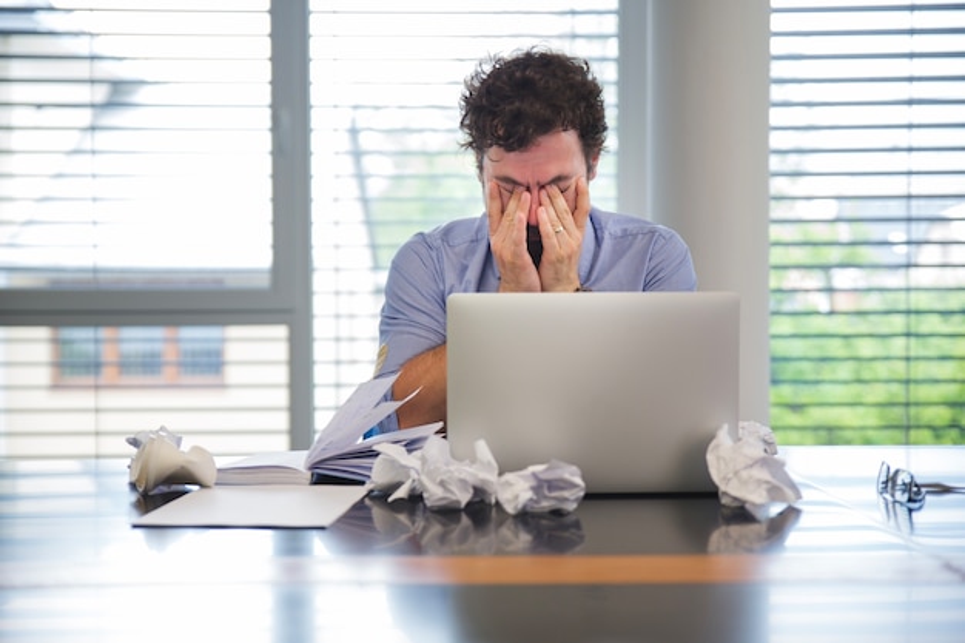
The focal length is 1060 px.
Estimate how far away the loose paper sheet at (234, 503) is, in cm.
107.8
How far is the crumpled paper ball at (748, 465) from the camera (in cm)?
105.5
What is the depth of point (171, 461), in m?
1.190
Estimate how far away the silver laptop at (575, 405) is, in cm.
109.3
